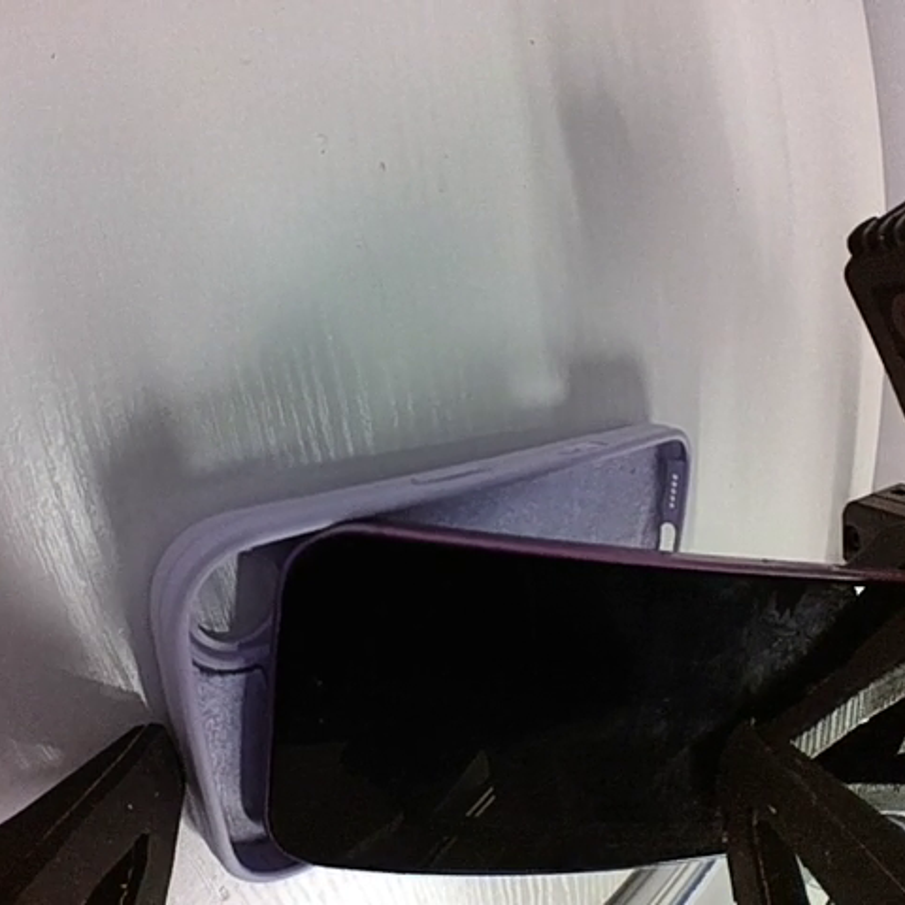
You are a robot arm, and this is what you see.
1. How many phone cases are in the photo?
There is one phone case.
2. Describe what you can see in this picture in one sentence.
A dark-screened phone is tilted partly out of a light purple case on a pale, shiny surface, with black gripper parts at the edges of the view.
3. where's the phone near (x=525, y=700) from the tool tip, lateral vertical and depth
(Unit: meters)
Right: 0.013 meters, up: 0.005 meters, forward: 0.011 meters.
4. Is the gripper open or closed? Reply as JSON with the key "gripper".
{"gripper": "open"}
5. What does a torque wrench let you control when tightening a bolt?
It lets you control how much turning force is applied to the bolt.
